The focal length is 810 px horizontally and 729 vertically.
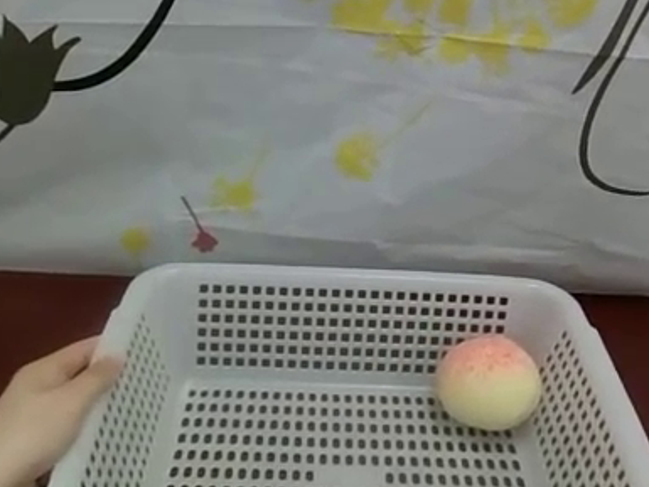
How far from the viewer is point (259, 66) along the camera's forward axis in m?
0.66

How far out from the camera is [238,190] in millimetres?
733

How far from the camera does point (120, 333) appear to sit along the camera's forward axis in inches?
23.18

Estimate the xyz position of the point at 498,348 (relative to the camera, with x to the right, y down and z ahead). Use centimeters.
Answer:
(13.2, 8.6, 63.1)

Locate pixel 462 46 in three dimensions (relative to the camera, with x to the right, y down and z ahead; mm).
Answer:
(114, -180, 643)

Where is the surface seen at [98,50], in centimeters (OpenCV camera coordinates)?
(-17.8, -16.8, 62.2)

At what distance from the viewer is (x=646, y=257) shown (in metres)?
0.77

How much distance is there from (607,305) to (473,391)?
0.40m

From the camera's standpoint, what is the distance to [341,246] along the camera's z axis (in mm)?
763

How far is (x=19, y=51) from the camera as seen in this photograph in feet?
2.03

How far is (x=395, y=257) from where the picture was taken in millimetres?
769

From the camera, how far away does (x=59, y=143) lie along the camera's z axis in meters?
0.71

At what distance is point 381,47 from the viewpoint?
64.5 cm

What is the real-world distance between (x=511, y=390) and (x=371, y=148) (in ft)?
0.80
